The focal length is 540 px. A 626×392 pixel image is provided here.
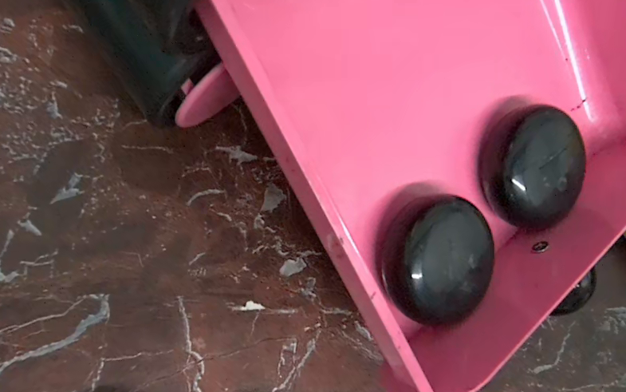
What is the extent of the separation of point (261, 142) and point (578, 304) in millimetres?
174

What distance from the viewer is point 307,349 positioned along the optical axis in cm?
24.4

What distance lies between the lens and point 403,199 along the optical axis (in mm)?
228

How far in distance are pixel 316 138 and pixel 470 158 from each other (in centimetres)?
7.7

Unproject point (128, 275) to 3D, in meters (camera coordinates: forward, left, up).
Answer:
(0.224, 0.081, -0.033)

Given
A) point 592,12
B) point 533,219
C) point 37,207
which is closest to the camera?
point 37,207

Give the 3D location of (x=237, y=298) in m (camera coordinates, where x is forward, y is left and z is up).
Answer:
(0.238, 0.035, -0.044)

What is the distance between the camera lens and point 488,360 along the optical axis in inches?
7.93

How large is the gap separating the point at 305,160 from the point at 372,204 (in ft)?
0.186

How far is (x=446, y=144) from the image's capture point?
0.785 ft

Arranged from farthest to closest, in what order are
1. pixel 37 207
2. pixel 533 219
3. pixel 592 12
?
pixel 592 12 > pixel 533 219 > pixel 37 207

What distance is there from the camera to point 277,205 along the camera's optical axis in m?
0.255

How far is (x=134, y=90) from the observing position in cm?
21.1

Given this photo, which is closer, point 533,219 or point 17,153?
point 17,153

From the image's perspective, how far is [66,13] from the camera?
0.242 meters

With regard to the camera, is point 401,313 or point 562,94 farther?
point 562,94

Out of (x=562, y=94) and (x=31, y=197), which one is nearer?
(x=31, y=197)

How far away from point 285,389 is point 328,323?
35mm

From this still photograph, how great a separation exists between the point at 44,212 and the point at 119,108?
5.6 cm

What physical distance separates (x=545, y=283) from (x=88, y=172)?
0.637 ft

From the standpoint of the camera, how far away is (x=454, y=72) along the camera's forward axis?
0.241 m

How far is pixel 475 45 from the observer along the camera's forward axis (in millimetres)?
246

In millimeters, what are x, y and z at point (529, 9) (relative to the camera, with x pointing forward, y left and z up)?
(261, -93, 75)
